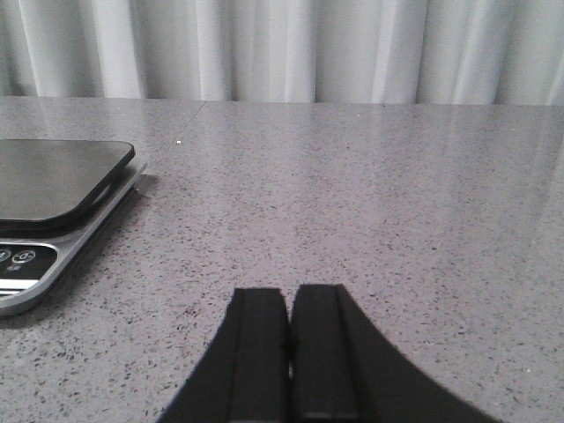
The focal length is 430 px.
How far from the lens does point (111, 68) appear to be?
677 millimetres

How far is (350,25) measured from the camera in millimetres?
656

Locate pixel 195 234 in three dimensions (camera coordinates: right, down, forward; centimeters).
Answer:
(-6.1, 2.4, 31.5)

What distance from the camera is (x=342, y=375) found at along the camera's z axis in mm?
79

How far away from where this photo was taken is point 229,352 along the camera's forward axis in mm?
83

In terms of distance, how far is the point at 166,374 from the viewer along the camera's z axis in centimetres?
20.4

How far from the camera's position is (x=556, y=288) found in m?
0.265

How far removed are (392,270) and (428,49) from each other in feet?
1.622

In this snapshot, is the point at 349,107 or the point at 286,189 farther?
the point at 349,107

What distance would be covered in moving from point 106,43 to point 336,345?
2.263 ft

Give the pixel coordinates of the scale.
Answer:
(54, 180)

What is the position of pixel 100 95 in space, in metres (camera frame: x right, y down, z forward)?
(-0.293, -0.173, 0.715)

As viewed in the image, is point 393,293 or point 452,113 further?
point 452,113

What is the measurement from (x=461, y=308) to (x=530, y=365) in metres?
0.044

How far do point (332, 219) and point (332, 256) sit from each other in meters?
0.051

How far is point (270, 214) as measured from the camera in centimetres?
34.4

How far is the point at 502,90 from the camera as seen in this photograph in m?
0.683

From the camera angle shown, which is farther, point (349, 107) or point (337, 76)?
point (337, 76)
